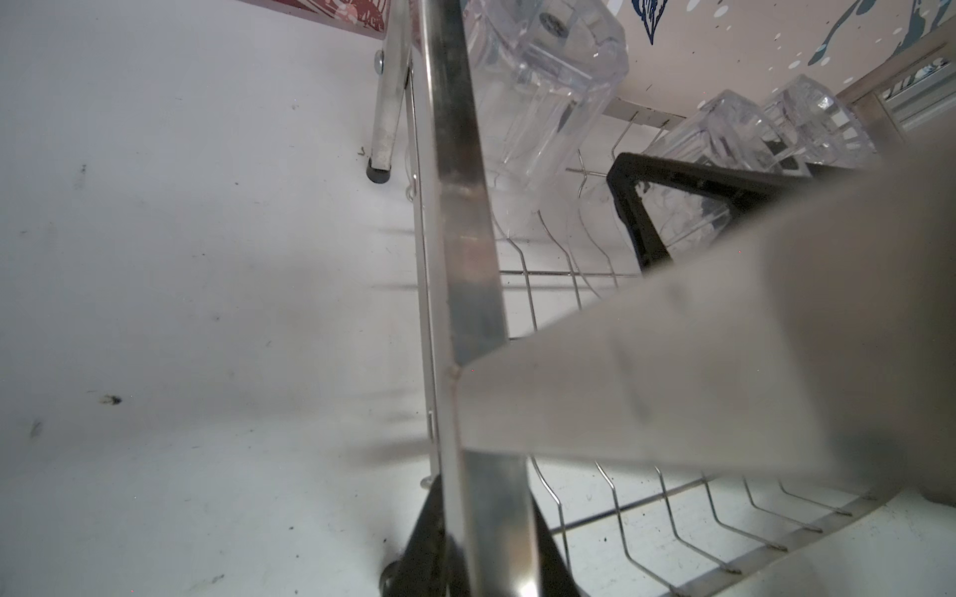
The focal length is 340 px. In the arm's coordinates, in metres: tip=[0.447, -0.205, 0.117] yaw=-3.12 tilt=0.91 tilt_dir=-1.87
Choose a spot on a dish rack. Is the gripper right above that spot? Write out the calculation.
Dish rack: at (602, 533)
Where the gripper would land: (400, 460)
Gap right in the picture ≈ 0.132 m
Gap up in the picture ≈ -0.044 m
Picture right, in the arm's axes = (cos(yaw), sin(yaw)) = (cos(-3.12), sin(-3.12)) = (-1.000, -0.022)
Picture up, in the arm's axes = (-sin(yaw), cos(yaw)) = (0.022, -1.000)
Move = gap right × picture right + gap up × picture up = 0.132 × (-1.000, -0.022) + (-0.044) × (0.022, -1.000) = (-0.133, 0.041) m
Target = tip + move = (0.447, -0.205) + (-0.133, 0.041) = (0.314, -0.164) m
Distance to move = √((-0.133)² + 0.041²) = 0.139 m
Lined up (within 0.02 m)? 0.139 ≥ 0.02, so no
